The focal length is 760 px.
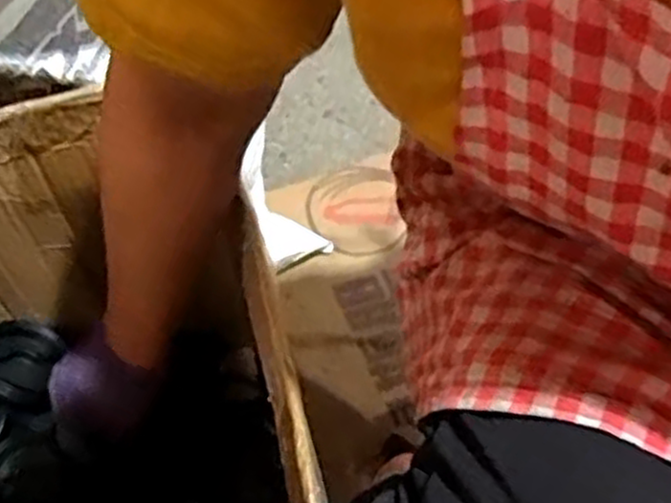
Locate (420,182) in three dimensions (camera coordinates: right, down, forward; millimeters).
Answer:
(42, -32, 404)

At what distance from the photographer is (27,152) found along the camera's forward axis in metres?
0.515

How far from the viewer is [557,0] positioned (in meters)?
0.202

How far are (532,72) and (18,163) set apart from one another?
0.402 m

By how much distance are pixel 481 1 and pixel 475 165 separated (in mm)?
66

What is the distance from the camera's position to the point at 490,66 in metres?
0.233

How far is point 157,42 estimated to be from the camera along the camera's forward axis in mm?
308

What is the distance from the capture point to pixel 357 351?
796 millimetres

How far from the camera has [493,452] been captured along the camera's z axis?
263 millimetres

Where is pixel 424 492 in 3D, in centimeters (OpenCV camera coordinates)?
(3.2, 8.8, 27.1)

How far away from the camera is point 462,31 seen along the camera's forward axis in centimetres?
22.1

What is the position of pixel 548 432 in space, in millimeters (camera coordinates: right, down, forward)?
(72, 63, 258)

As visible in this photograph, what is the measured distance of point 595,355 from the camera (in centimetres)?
27.8

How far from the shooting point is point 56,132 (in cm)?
51.0
